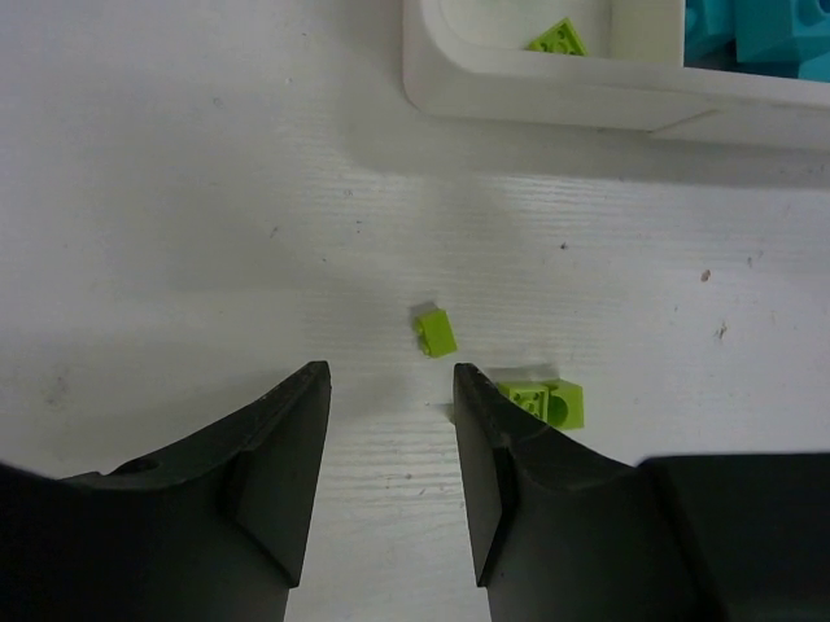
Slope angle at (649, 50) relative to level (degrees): 89
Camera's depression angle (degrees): 75
